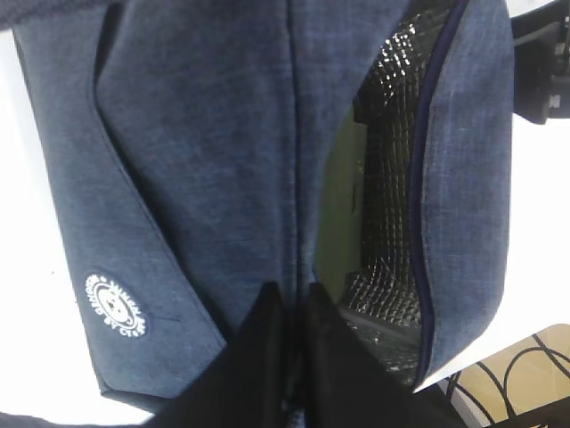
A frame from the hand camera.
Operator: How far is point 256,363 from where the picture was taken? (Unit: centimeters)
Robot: 7.9 centimeters.
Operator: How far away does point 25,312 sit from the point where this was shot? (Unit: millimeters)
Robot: 295 millimeters.
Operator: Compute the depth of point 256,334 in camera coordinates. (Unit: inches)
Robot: 3.5 inches.
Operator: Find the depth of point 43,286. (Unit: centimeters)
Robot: 29.7 centimeters.
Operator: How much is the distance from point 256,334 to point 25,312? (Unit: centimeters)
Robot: 27.0 centimeters.
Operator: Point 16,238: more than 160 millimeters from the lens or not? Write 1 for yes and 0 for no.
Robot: 1
